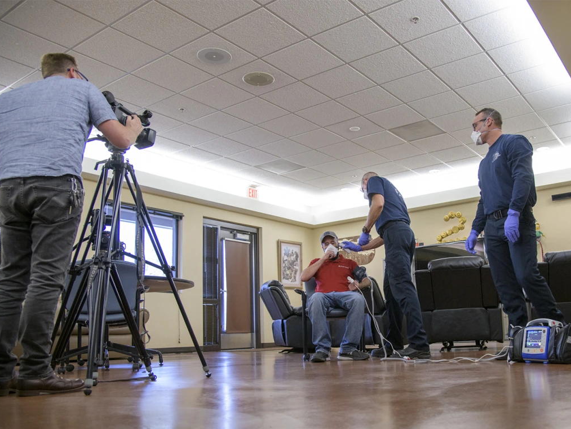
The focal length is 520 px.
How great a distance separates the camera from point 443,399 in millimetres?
1465

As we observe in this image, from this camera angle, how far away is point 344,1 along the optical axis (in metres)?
4.15

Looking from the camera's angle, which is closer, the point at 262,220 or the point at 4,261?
the point at 4,261

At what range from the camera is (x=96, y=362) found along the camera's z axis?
7.83 ft

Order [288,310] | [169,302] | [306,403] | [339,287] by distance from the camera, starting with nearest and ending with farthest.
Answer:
[306,403] < [339,287] < [288,310] < [169,302]

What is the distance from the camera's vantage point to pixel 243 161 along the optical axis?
813 cm

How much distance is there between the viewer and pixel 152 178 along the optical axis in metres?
7.62

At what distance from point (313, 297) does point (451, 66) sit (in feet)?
9.53

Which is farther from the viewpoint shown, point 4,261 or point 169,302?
point 169,302

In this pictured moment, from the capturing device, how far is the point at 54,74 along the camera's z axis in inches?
84.0

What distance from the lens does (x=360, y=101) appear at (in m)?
6.03

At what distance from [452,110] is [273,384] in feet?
16.8

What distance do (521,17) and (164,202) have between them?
221 inches

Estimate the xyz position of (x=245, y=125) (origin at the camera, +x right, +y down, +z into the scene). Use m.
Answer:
(-0.51, -1.15, 6.64)

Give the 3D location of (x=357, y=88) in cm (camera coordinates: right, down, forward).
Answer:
(79, -139, 569)

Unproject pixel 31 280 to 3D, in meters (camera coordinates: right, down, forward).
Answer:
(-0.91, 0.24, 1.86)

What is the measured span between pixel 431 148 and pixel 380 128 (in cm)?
124

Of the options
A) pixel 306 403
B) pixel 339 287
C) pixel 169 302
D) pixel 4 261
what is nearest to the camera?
pixel 306 403

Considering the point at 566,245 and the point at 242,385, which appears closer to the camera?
the point at 242,385

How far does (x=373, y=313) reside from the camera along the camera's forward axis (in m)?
4.89

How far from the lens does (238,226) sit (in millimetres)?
9526

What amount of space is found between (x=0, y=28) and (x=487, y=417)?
4728 millimetres

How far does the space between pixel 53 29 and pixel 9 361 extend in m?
3.40
